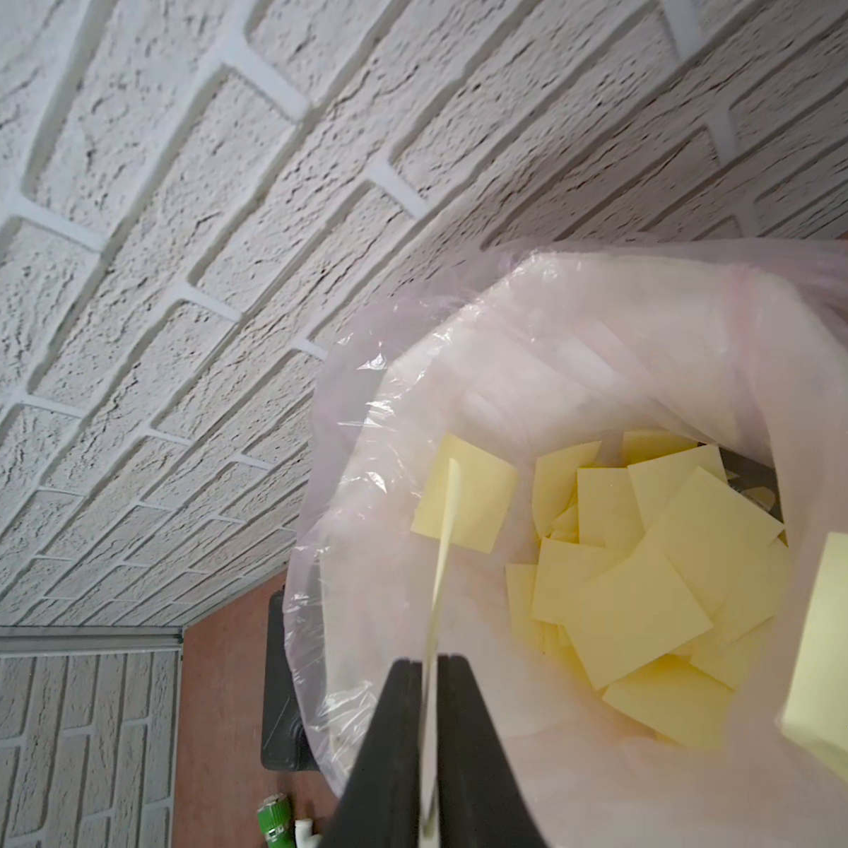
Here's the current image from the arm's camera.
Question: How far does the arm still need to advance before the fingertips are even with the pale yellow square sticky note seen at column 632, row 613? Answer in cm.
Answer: 13.7 cm forward.

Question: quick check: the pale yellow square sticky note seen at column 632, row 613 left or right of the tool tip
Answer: Hmm, right.

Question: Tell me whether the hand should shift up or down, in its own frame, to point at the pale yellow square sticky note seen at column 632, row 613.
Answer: Move the gripper down.

